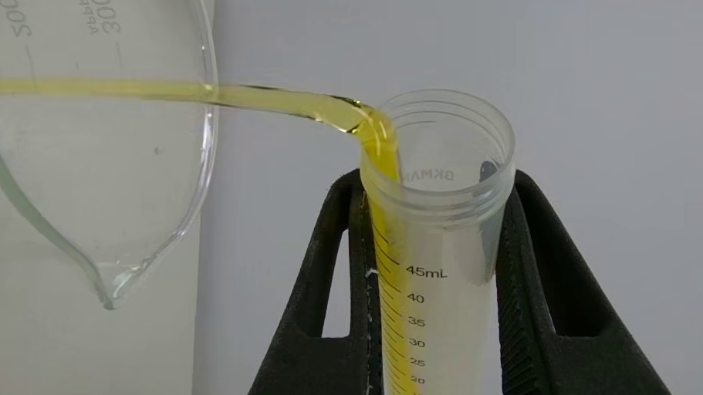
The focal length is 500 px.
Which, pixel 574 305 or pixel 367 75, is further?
pixel 367 75

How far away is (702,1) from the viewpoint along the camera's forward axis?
35.6 centimetres

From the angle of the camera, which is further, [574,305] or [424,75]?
[424,75]

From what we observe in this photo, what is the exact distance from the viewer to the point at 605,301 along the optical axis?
10.7 cm

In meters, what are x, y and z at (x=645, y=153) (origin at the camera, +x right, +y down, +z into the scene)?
(0.212, -0.032, 0.346)

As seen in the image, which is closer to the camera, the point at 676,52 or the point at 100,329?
the point at 100,329

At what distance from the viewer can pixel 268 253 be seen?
377mm

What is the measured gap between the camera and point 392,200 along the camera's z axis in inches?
5.32

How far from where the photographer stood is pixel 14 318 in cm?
20.4

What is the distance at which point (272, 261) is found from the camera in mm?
376

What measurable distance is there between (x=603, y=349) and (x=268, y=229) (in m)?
0.306

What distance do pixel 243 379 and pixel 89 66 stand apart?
229 millimetres

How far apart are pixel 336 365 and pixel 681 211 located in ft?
1.097

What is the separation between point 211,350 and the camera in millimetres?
372

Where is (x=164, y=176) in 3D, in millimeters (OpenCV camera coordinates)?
(-116, -13, 323)

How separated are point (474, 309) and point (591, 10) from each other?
31.2 centimetres

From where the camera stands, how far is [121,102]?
27.9 centimetres
